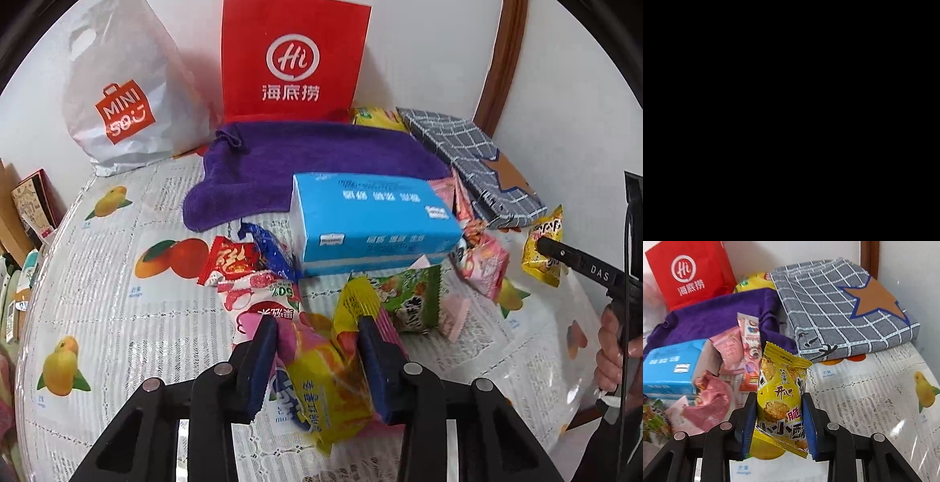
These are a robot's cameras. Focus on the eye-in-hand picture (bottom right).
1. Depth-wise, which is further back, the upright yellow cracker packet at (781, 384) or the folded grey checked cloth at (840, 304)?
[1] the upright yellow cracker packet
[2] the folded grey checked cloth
[2] the folded grey checked cloth
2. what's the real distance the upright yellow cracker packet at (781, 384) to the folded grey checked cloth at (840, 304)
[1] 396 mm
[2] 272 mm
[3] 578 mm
[2] 272 mm
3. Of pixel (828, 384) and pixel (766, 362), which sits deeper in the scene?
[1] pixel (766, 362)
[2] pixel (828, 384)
[2] pixel (828, 384)
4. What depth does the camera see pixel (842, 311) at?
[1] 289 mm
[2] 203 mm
[1] 289 mm
